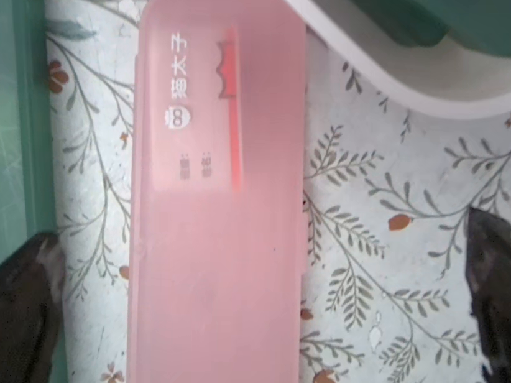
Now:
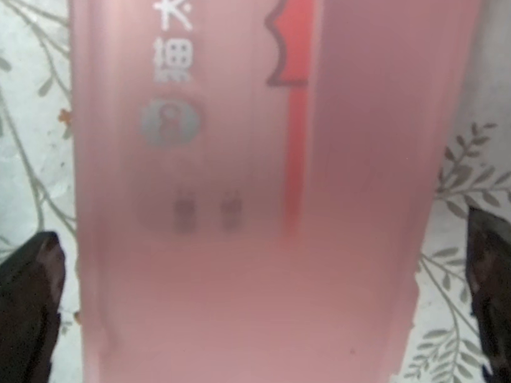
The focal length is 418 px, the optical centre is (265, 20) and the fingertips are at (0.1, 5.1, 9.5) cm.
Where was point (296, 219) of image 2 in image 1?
[236, 169]
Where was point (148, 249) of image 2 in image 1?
[167, 189]
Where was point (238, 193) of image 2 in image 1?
[209, 153]
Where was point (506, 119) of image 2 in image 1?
[347, 122]
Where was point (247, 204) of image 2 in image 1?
[213, 160]
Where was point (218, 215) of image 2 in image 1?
[200, 166]
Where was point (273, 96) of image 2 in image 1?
[221, 103]
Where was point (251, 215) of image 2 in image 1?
[216, 166]
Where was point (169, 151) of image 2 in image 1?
[177, 132]
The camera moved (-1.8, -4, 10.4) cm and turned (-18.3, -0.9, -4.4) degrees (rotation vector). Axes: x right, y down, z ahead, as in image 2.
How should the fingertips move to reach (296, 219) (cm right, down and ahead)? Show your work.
Same point in image 1: (236, 169)
Lens distortion: small
Without the rotation = (236, 169) rotated by (18.3, 0.9, 4.4) degrees = (238, 27)
Disparity in y = 27 - 219 = -192 px
Pixels from centre = 27 - 20 = 7 px
Depth = (focal length * move down - pixels from centre * move ahead) / disparity = (418 * (-4) - 7 * 10.4) / (-192) = (-1672 - 72.8) / (-192) = -1744.8 / (-192) = 9.1 cm
Right of the camera ~ 0.7 cm
Down from the camera ~ 4.0 cm
Offset = (right, down, depth) - fingertips = (0.7, 4.0, 9.1) - (0.1, 5.1, 9.5) = (0.6, -1.1, -0.4) cm
Between the fingers? maybe
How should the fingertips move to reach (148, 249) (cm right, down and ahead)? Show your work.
Same point in image 1: (167, 189)
Lens distortion: small
Without the rotation = (167, 189) rotated by (18.3, 0.9, 4.4) degrees = (174, 40)
Disparity in y = 40 - 249 = -209 px
Pixels from centre = 40 - 20 = 20 px
Depth = (focal length * move down - pixels from centre * move ahead) / disparity = (418 * (-4) - 20 * 10.4) / (-209) = (-1672 - 208) / (-209) = -1880 / (-209) = 9.0 cm
Right of the camera ~ -2.5 cm
Down from the camera ~ 4.6 cm
Offset = (right, down, depth) - fingertips = (-2.5, 4.6, 9.0) - (0.1, 5.1, 9.5) = (-2.6, -0.5, -0.5) cm
Between the fingers? maybe
